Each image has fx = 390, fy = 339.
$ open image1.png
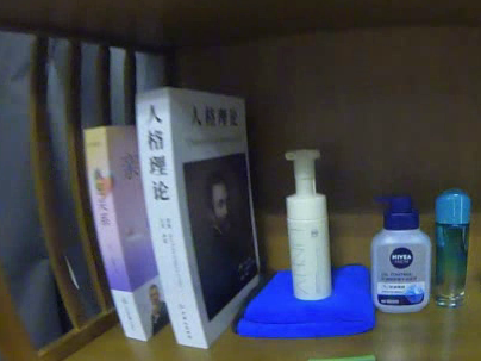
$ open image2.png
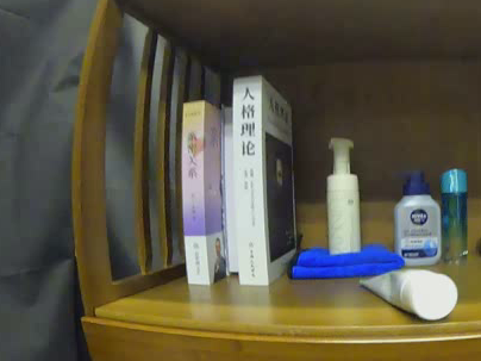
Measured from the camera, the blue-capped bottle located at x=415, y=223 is forty-six centimetres away.
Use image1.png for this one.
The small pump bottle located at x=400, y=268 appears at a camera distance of thirty-five centimetres.
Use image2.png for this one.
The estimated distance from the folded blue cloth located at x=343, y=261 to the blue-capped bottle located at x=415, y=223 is twelve centimetres.
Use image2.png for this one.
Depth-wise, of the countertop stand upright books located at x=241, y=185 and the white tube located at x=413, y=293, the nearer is the white tube.
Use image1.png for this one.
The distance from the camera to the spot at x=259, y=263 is fifty-two centimetres.
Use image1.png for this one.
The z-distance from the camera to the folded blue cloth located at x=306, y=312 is thirty-five centimetres.
